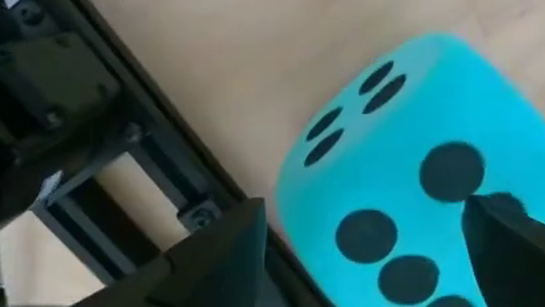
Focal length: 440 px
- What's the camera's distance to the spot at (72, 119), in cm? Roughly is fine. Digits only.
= 13
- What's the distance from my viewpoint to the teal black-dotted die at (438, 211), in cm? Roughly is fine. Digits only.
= 12
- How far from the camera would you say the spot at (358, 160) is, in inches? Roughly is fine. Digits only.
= 5
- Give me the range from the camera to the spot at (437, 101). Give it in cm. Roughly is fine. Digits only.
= 11
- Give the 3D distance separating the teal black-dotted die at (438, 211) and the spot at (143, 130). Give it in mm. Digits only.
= 118
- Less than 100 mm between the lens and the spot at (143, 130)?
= no
